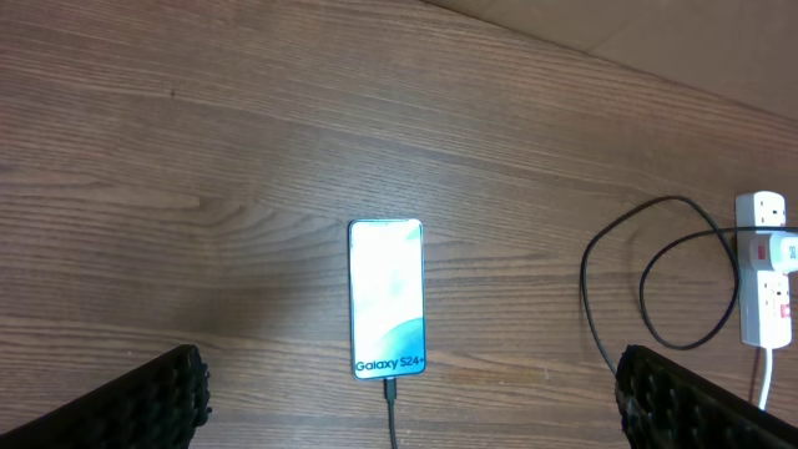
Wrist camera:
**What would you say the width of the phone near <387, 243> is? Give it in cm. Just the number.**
7.4

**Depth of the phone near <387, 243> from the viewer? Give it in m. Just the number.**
0.411

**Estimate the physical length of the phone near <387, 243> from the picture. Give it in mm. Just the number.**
157

